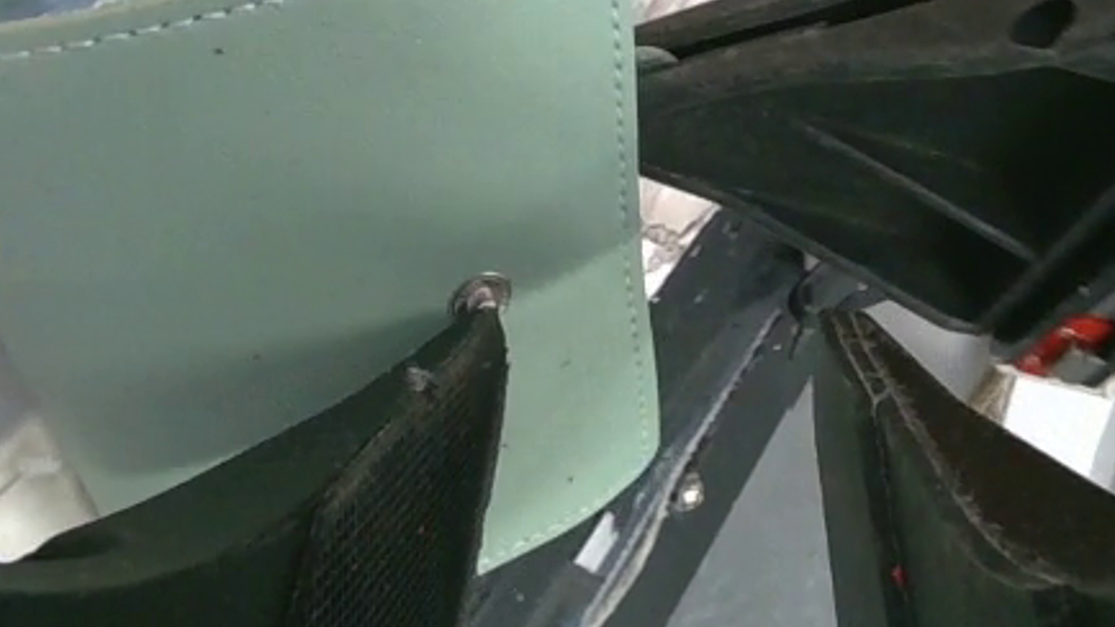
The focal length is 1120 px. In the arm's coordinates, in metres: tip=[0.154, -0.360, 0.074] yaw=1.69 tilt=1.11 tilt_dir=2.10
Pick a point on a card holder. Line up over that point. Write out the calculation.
Card holder: at (250, 134)
Where the gripper would land: (563, 302)
Offset right in the picture ≈ -0.030 m
Offset up in the picture ≈ 0.034 m
Picture right, in the arm's axes = (cos(yaw), sin(yaw)) = (cos(1.69), sin(1.69)) = (-0.119, 0.993)
Picture up, in the arm's axes = (-sin(yaw), cos(yaw)) = (-0.993, -0.119)
Move = offset right * picture right + offset up * picture up = -0.030 * (-0.119, 0.993) + 0.034 * (-0.993, -0.119) = (-0.030, -0.034) m
Goal = tip + move = (0.154, -0.360) + (-0.030, -0.034) = (0.124, -0.394) m
Distance to move = sqrt((-0.030)^2 + (-0.034)^2) = 0.045 m
Already lined up (within 0.02 m)? 0.045 >= 0.02, so no
